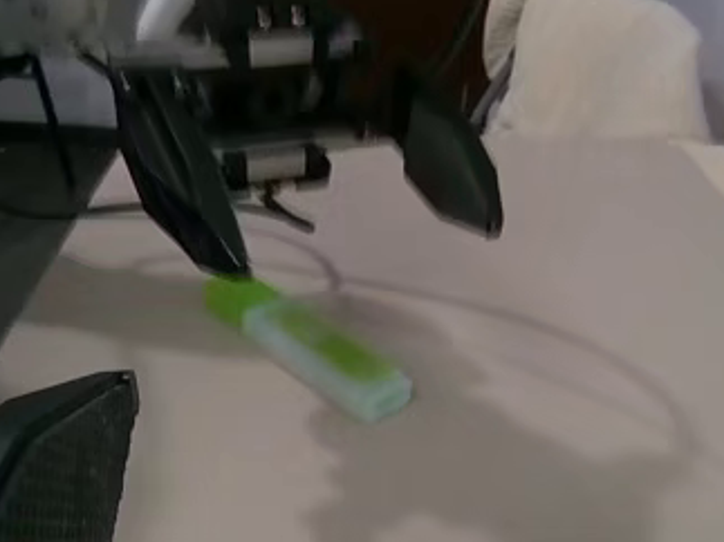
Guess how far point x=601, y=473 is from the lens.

30.2 cm

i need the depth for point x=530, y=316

39.6 cm

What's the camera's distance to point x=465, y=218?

23.6 cm

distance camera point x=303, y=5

25.6 cm

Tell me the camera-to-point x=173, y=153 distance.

23.3 cm

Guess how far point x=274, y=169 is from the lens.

26.7 cm

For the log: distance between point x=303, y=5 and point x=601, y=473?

18.2 cm

